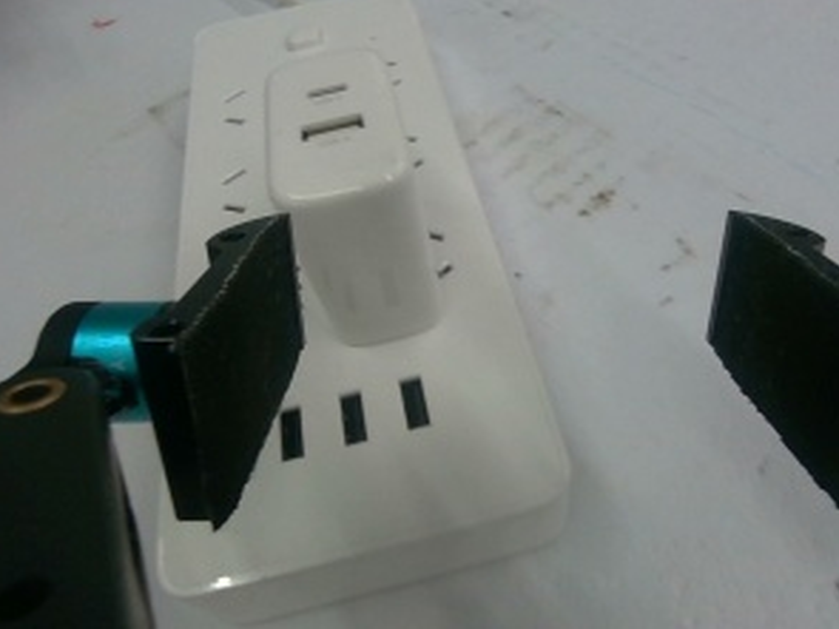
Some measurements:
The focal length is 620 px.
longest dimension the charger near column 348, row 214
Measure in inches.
2.6
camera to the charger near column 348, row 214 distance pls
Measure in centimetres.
11.8
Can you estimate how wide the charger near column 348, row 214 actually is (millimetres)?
24
